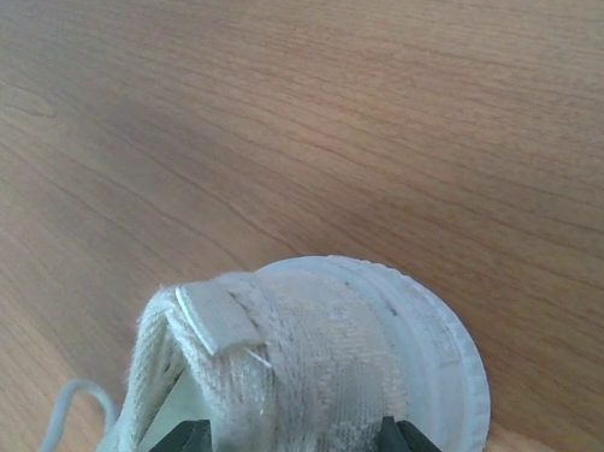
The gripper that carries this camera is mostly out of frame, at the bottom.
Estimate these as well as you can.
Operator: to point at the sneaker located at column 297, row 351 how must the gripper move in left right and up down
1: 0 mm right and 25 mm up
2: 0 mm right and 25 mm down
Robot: 1
